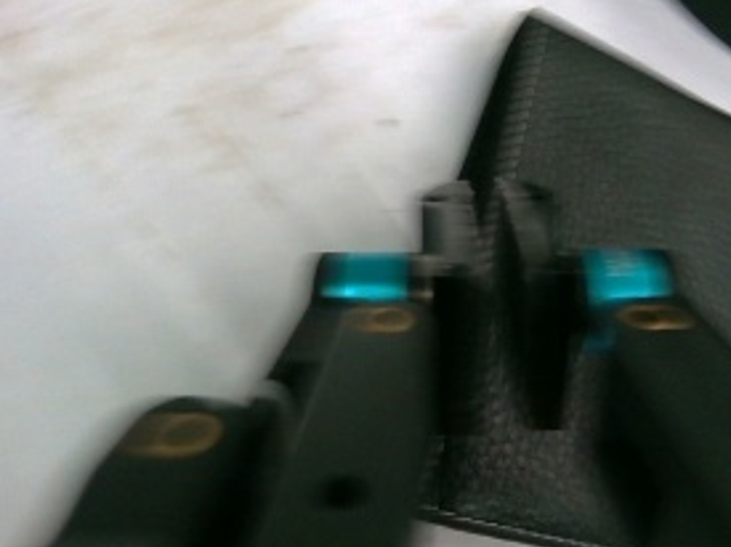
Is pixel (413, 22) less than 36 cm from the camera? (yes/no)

Yes

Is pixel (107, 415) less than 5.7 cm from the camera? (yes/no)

No

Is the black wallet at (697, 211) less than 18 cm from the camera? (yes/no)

Yes

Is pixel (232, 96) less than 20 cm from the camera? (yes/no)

Yes

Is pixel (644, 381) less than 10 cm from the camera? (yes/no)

Yes

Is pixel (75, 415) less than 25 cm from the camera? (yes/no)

Yes

